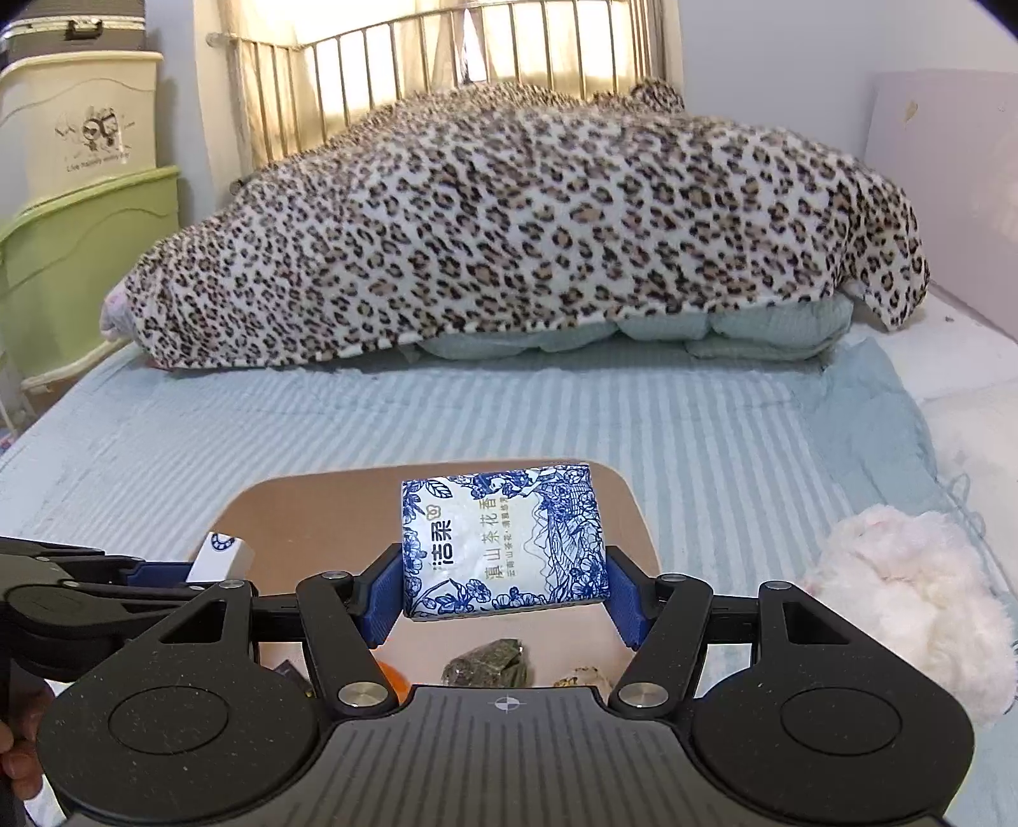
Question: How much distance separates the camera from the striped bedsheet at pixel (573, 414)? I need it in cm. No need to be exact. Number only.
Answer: 57

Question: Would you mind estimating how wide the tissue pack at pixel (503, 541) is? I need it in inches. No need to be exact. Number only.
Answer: 2

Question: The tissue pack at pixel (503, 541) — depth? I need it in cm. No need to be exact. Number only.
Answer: 13

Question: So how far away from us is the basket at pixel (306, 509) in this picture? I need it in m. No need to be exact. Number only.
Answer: 0.35

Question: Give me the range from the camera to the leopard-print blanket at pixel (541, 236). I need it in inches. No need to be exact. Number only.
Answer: 22

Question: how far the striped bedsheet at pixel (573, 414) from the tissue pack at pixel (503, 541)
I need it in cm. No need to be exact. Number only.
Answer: 46

